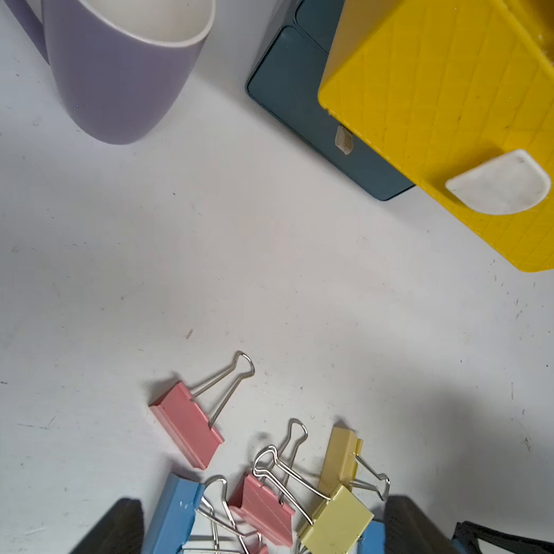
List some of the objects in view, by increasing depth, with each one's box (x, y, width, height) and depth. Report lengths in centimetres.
purple mug: [5, 0, 210, 144], 17.9 cm
pink binder clip: [150, 351, 105, 119], 23.7 cm
pink binder clip: [229, 419, 79, 128], 25.1 cm
yellow binder clip: [317, 426, 73, 75], 29.1 cm
dark teal case: [246, 0, 167, 200], 30.1 cm

